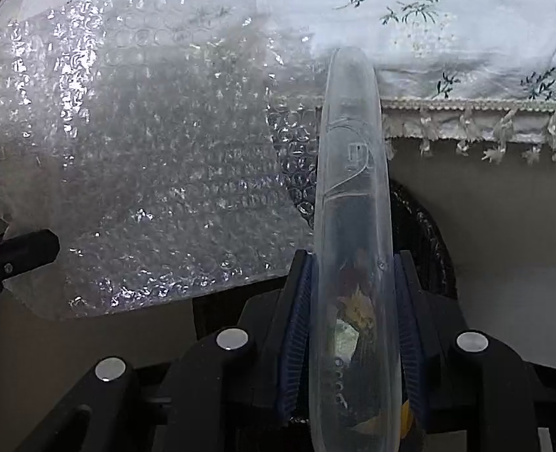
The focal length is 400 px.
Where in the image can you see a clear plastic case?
(350, 158)

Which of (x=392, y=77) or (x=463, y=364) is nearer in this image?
(x=463, y=364)

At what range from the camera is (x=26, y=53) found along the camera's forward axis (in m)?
0.192

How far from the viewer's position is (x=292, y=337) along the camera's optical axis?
0.088 meters

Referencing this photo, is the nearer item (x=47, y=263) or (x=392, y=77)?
(x=47, y=263)

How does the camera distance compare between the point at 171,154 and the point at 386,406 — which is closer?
the point at 386,406

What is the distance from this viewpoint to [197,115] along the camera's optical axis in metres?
0.224

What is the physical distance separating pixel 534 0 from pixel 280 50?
0.549 feet

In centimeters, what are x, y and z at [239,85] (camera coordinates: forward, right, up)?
(23.3, -2.5, 8.3)

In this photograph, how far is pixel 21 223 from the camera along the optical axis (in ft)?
0.641

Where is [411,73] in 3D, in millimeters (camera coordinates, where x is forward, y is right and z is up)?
(215, 77, 89)

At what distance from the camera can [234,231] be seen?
9.11 inches

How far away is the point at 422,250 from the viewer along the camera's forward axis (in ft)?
1.320

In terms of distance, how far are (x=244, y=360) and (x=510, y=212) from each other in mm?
492

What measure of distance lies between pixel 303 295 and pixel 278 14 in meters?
0.207

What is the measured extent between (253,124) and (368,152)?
0.365 feet

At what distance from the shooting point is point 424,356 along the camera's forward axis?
0.246 feet

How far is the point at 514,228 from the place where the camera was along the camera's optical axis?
1.701ft
